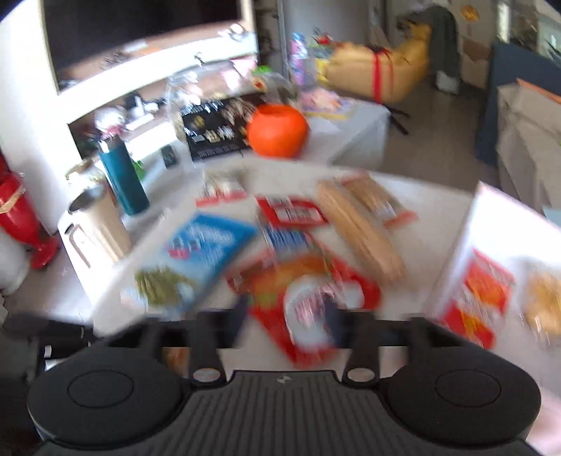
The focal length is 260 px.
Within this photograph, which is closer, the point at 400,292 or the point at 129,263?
the point at 400,292

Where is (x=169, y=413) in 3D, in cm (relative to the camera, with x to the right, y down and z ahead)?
(-2.3, 3.6, 4.0)

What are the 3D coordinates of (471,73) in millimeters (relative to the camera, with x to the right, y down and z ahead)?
(1910, -1667, 1738)

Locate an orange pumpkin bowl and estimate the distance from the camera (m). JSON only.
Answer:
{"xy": [277, 132], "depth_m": 0.561}

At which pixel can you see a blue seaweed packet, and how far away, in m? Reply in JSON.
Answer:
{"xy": [207, 253], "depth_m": 0.256}

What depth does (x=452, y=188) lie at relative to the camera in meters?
1.177

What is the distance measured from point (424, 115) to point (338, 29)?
2.335 metres

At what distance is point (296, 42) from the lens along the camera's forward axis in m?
2.549

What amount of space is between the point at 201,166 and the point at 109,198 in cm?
31.4

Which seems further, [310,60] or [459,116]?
[310,60]

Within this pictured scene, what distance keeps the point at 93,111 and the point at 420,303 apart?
1973 mm

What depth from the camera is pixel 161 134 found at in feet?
4.905

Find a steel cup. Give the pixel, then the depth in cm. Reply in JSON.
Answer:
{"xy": [98, 225], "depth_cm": 37.1}

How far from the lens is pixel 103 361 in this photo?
0.169 feet

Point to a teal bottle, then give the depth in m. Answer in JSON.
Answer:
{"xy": [124, 179], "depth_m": 0.480}

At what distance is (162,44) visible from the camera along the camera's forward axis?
1378 mm

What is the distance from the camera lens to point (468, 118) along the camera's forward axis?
1976 mm

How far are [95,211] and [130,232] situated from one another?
0.146 metres

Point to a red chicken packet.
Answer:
(316,298)

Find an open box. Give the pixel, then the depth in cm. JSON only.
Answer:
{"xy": [491, 281], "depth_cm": 20.3}

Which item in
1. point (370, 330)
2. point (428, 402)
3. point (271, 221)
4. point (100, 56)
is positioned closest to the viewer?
point (428, 402)

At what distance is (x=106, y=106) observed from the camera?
1338 mm

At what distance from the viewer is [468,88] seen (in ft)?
7.723
